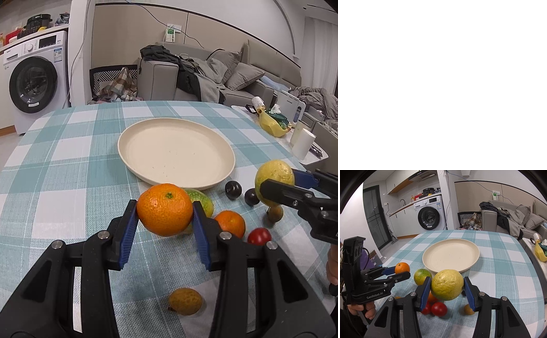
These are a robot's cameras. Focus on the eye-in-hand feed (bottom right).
Seen from the camera, the yellow-green guava at pixel 447,285 lies at a depth of 9.4 cm.
The distance from the camera to the green citrus at pixel 422,276 is 17.8 cm.
The distance from the spot at 451,251 to the green citrus at pixel 422,276 is 18.1 cm.
The depth at the spot at 406,269 is 16.6 cm.
By my estimate, the spot at 419,213 is 132.4 cm from the camera.
In camera coordinates, the spot at 383,292 has a depth of 8.2 cm.
Comparing how far the spot at 461,214 and the spot at 451,251 are from the camera, the farther is the spot at 461,214.
